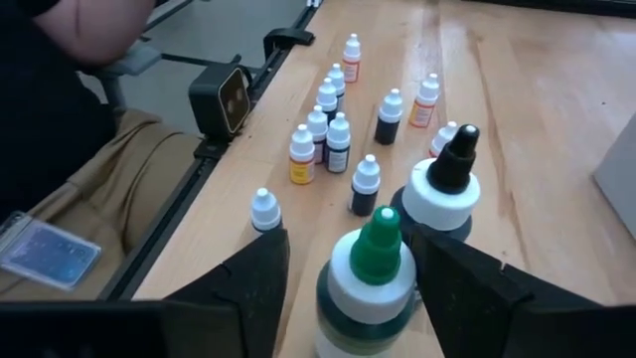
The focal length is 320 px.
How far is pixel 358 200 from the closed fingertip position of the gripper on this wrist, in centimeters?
11.1

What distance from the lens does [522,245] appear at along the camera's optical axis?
0.714 ft

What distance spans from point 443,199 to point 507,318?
0.062 m

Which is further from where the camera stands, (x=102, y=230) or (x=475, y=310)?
(x=102, y=230)

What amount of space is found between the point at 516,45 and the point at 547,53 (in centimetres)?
3.8

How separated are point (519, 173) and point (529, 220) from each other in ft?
0.161

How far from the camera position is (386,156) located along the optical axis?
0.274 m

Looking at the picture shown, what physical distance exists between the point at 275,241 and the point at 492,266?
5.4 centimetres

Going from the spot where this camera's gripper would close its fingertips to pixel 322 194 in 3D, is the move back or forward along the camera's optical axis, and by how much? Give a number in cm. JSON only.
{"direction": "forward", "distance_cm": 13.4}

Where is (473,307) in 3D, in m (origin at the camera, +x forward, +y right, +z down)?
(0.071, 0.034, 0.028)

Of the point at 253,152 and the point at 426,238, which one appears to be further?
the point at 253,152

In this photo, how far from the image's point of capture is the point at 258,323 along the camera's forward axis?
0.239 ft

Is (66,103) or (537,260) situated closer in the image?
(537,260)

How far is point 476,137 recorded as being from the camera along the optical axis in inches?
4.17

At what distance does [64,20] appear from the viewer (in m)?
0.571

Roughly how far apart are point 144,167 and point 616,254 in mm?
598

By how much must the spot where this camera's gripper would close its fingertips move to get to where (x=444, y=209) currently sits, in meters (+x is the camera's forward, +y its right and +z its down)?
(0.009, 0.035, -0.008)

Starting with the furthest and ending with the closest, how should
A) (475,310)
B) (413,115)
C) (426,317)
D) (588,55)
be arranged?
(588,55) > (413,115) > (426,317) > (475,310)

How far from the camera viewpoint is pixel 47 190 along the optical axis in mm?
469

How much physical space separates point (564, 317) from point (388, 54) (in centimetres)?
39.7

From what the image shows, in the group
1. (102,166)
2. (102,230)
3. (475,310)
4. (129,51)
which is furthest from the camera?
(129,51)

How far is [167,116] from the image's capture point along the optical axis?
5.421 feet

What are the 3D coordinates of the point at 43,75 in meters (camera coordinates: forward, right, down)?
(0.480, -0.413, -0.158)

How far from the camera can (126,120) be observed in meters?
0.626

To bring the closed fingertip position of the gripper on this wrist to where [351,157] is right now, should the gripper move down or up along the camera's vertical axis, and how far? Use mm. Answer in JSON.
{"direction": "up", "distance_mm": 38}

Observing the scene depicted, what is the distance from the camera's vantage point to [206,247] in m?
0.209

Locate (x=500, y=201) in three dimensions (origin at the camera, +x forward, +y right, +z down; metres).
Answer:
(0.243, 0.137, 0.015)
